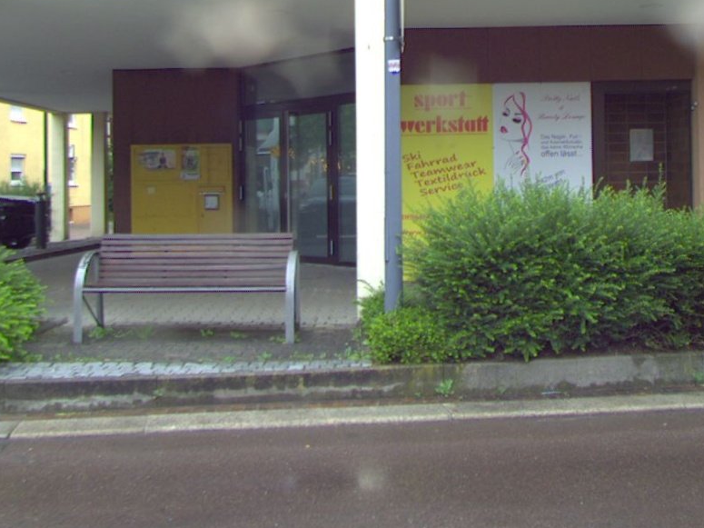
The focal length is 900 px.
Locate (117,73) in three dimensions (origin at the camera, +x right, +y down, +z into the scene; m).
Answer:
(-3.71, -2.90, 14.02)

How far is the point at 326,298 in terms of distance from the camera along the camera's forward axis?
9.57m

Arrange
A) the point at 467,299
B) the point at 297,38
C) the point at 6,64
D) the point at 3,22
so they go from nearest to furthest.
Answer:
the point at 467,299 → the point at 3,22 → the point at 297,38 → the point at 6,64

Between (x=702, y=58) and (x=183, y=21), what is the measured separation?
6.17 metres

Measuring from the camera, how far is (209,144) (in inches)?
554

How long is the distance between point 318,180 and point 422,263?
21.2 feet

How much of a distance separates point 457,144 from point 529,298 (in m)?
4.58

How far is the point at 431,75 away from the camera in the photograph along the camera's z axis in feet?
35.1

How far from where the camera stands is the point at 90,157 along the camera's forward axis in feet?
71.5

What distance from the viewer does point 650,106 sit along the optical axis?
1165 cm

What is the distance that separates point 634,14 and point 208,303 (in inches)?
229

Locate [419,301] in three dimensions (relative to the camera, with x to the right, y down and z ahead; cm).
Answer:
(56, 30, 770)

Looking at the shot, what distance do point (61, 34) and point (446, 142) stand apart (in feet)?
16.2

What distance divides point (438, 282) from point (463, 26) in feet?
16.2

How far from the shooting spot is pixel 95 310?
9.07 meters

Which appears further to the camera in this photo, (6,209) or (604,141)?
(6,209)

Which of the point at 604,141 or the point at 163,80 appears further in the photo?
the point at 163,80

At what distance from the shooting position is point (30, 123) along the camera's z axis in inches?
1590

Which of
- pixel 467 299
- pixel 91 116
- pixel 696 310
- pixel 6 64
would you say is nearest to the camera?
pixel 467 299

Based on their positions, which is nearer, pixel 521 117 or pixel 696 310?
pixel 696 310

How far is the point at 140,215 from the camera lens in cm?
1419

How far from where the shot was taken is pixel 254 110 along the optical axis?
45.0 feet

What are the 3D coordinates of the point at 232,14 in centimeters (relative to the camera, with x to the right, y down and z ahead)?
(-136, -271, 994)
